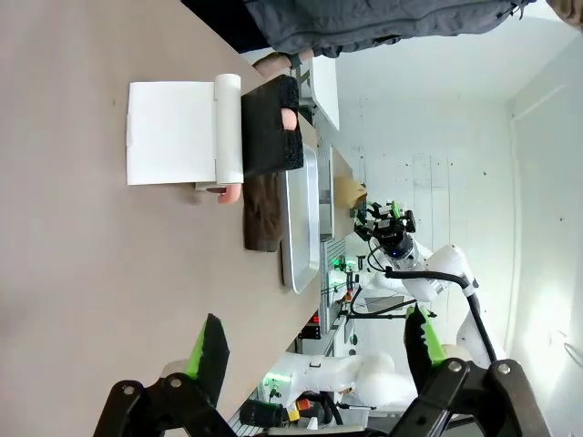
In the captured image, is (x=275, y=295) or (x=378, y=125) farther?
(x=378, y=125)

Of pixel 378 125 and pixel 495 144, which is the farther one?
pixel 378 125

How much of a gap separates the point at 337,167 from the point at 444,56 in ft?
6.66

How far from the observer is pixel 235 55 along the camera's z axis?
0.49m

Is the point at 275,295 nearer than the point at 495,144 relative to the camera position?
Yes

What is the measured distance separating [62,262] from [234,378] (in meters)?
0.36

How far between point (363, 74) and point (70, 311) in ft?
13.88

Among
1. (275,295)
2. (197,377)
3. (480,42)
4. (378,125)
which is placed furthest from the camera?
(378,125)

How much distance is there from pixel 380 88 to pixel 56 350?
4534 mm

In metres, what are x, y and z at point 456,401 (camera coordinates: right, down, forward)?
(0.048, 0.051, 0.084)

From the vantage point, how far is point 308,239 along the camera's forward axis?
0.97 meters

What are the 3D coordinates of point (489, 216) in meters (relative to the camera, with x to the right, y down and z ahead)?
(2.495, -0.252, 3.796)

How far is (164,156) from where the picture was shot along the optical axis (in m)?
0.29

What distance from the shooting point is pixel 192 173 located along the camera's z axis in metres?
0.30

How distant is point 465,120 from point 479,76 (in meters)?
0.76

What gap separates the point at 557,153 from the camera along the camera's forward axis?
233.7cm

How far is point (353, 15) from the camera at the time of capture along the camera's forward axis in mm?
486

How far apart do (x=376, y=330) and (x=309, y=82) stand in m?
3.37

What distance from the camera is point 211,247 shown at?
1.440 ft

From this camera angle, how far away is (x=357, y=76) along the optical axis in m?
3.82

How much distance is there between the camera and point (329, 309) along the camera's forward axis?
89.37 inches

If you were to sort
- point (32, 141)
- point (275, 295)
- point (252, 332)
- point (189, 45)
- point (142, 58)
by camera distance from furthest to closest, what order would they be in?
point (275, 295) → point (252, 332) → point (189, 45) → point (142, 58) → point (32, 141)

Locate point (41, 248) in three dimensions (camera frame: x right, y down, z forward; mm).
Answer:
(-188, 9, 189)
